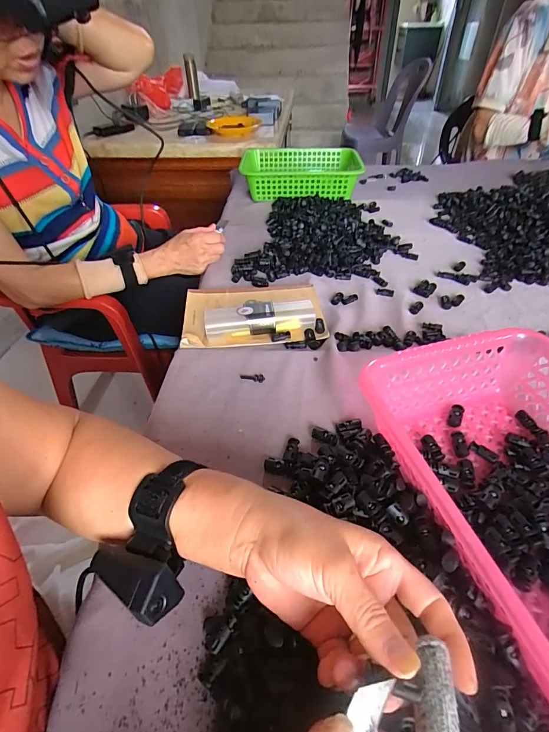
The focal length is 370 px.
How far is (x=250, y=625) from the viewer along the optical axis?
25.8 cm

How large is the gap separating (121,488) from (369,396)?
22.6cm

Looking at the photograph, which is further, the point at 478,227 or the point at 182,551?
the point at 478,227

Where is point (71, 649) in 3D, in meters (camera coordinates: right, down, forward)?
(-0.145, 0.202, 0.264)

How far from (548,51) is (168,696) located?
1472 millimetres

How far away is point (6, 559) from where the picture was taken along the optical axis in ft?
0.65

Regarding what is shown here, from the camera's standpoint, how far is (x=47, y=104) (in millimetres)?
658

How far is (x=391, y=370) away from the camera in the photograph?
0.37m

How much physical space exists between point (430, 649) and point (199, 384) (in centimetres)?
33.6

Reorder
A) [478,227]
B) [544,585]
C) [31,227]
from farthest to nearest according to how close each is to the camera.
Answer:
[478,227] > [31,227] > [544,585]

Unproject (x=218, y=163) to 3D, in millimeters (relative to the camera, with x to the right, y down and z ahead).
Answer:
(-224, -807, 1476)

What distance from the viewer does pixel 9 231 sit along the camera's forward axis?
607 mm

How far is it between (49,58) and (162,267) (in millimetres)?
386

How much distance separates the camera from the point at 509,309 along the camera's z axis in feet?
1.94

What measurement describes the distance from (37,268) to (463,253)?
0.76 meters

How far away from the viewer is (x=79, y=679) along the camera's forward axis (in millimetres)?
250

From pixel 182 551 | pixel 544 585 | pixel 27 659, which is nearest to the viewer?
pixel 27 659

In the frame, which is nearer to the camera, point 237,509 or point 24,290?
point 237,509

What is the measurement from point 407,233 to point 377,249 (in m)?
0.10

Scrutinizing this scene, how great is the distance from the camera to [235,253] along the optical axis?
71.1 cm

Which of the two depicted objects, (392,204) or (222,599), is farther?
(392,204)

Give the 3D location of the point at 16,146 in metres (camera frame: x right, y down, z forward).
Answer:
(-0.428, -0.363, 0.613)

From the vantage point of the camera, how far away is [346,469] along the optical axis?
342 mm
